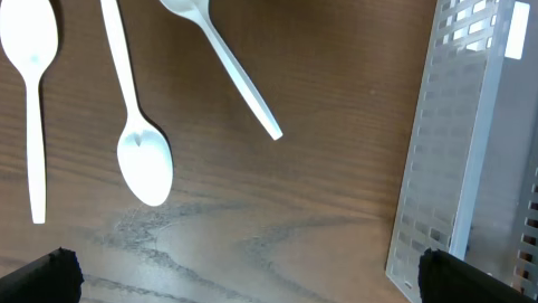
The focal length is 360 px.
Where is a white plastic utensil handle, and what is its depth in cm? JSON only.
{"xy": [36, 144], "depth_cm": 25.5}
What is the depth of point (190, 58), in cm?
26.5
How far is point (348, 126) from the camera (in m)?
0.282
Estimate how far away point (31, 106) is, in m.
0.253
